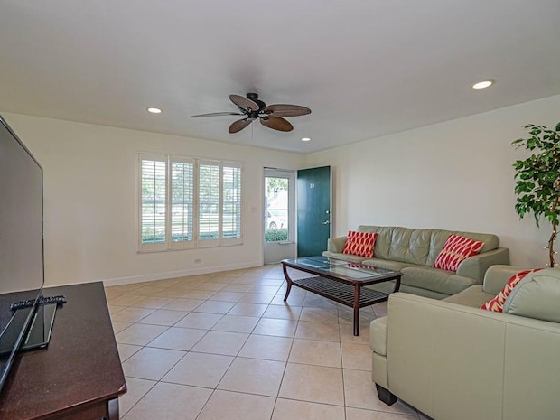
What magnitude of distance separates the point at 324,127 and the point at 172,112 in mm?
2110

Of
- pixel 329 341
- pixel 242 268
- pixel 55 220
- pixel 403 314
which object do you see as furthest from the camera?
pixel 242 268

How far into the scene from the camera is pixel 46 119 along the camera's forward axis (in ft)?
12.3

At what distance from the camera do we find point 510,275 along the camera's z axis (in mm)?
2281

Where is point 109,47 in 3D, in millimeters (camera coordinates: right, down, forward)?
(-1263, -1204, 2115)

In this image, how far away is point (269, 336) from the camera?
8.66 feet

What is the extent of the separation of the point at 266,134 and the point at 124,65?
2440mm

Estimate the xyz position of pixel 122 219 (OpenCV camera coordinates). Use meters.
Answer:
(-2.39, 0.14, 4.32)

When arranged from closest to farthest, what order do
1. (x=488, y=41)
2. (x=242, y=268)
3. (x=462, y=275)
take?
(x=488, y=41)
(x=462, y=275)
(x=242, y=268)

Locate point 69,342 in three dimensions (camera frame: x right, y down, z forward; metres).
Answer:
(-0.90, 0.56, 1.21)

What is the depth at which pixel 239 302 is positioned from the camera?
358 cm

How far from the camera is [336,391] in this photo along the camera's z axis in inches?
72.8

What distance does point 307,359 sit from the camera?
223 centimetres

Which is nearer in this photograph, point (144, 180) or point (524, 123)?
point (524, 123)

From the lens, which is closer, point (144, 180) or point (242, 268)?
point (144, 180)

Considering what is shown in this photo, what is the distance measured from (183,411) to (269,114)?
8.02 feet

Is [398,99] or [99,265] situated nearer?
[398,99]

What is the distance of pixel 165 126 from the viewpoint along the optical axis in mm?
4228

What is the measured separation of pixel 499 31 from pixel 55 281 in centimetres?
534

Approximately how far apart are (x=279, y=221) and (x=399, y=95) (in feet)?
12.6

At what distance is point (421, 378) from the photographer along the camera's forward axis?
59.2 inches

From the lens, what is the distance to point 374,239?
174 inches

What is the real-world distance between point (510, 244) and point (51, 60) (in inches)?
194
